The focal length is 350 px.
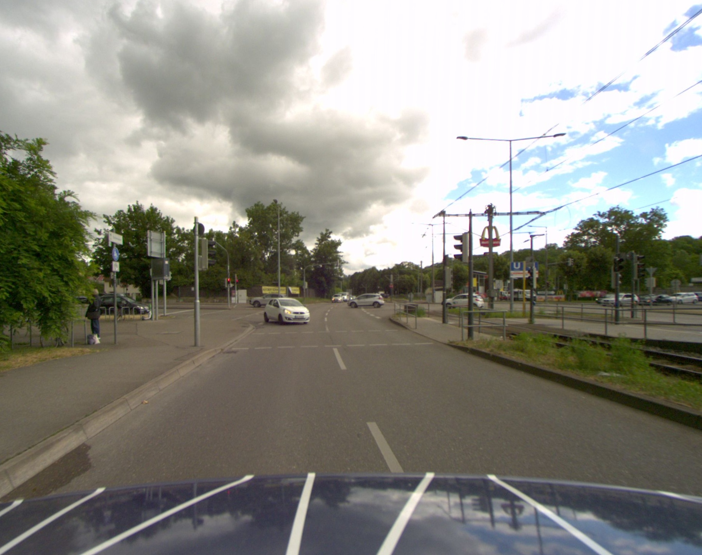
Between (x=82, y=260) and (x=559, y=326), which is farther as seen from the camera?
(x=559, y=326)

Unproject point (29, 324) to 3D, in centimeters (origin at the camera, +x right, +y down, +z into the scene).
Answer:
(-747, 107, 727)

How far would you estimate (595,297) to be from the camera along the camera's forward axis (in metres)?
64.6

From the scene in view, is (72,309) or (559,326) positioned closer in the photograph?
(72,309)

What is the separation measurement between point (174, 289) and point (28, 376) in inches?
1830

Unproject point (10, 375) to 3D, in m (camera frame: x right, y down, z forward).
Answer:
(-6.55, 1.87, 5.94)

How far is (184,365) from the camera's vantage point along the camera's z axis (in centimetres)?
741

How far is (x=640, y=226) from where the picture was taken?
212 feet

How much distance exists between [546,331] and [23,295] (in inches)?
678

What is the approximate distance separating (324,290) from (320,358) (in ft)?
201

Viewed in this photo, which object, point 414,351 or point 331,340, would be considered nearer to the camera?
point 414,351

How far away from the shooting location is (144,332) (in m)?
14.9

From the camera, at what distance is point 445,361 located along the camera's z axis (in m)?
8.87

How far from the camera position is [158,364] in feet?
24.4

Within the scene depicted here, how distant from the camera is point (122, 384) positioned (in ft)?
18.6

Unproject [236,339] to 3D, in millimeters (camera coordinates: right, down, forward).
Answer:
(-4444, 2404, 12924)

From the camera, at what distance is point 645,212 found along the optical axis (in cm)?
6911

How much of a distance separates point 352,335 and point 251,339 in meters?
4.11

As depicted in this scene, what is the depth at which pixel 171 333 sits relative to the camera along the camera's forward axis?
1438 centimetres

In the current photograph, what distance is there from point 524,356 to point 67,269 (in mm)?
11340

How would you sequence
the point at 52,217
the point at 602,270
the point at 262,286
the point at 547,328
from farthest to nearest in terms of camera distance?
the point at 602,270 → the point at 262,286 → the point at 547,328 → the point at 52,217

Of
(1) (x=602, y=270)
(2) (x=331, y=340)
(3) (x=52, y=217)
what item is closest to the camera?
(3) (x=52, y=217)

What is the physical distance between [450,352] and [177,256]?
49799 mm
